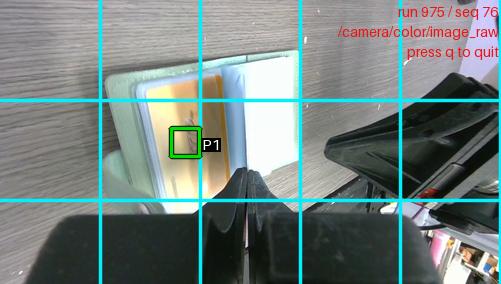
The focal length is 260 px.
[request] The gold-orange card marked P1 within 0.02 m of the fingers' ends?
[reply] no
